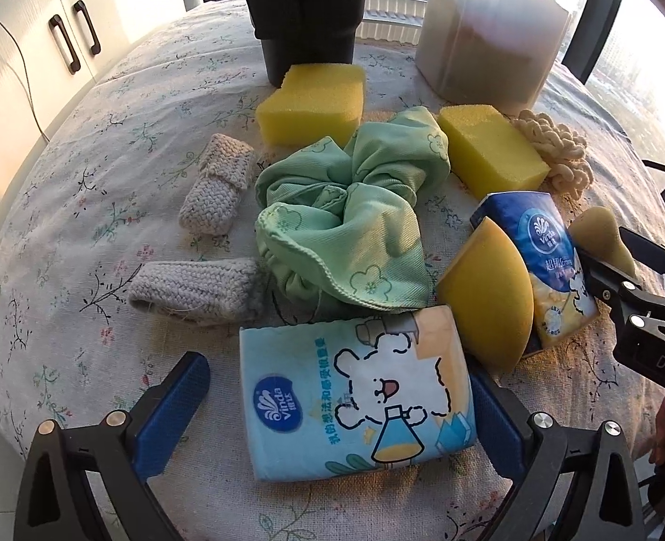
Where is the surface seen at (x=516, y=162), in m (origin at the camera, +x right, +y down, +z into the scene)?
(0.102, -0.060, 0.131)

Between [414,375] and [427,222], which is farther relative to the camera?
[427,222]

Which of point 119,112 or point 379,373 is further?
point 119,112

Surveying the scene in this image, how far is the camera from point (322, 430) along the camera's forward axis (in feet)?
0.258

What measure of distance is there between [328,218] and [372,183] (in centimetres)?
2.2

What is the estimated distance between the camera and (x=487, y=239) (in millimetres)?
98

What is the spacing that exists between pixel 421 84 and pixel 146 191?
22.5cm

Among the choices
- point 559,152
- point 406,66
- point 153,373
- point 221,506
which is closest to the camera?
point 221,506

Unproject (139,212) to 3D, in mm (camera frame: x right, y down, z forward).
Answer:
(-113, -35, 143)

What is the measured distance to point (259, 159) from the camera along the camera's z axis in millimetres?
157

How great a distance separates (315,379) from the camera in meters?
0.085

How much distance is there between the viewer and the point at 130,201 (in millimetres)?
147

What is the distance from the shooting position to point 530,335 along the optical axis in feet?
0.327

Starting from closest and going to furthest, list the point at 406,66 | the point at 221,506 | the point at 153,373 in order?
the point at 221,506 < the point at 153,373 < the point at 406,66

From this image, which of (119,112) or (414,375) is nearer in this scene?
(414,375)

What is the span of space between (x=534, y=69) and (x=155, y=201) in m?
0.283

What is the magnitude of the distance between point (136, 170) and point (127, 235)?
0.056m

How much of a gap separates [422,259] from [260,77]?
0.703 feet

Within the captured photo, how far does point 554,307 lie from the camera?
0.315ft

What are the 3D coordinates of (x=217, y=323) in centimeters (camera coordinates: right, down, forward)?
(-4.6, 2.1, 10.8)

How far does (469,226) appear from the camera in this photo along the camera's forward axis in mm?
140

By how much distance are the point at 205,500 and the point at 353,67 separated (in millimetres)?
248

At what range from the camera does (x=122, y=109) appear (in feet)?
0.647
